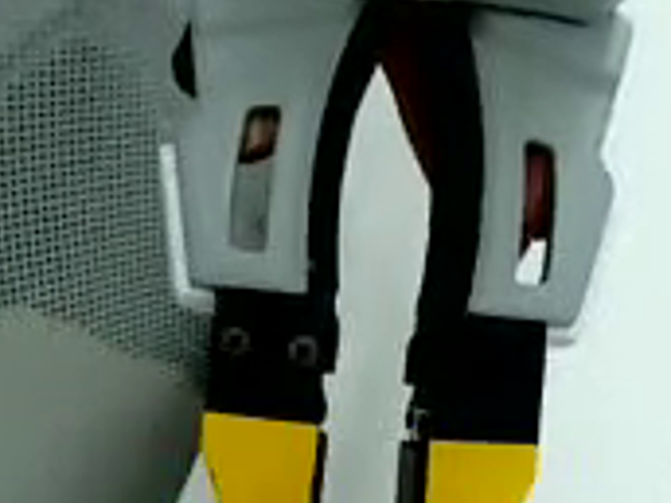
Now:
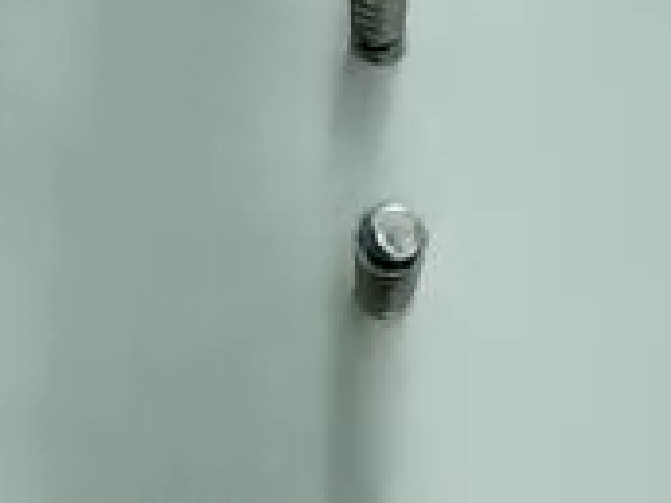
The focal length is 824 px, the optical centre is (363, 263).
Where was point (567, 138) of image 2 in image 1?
out of view
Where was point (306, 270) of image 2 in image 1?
out of view
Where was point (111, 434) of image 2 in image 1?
out of view
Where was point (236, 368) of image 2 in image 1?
out of view
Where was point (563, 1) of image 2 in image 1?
out of view
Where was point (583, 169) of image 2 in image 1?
out of view
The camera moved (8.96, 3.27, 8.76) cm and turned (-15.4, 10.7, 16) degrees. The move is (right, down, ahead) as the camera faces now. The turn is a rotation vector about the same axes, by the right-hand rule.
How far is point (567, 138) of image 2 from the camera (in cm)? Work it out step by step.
In image 1: out of view, so can't triangulate
Depth by eye ≈ 24.0 cm
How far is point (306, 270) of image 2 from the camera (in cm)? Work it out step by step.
In image 1: out of view, so can't triangulate
Depth by eye ≈ 23.1 cm
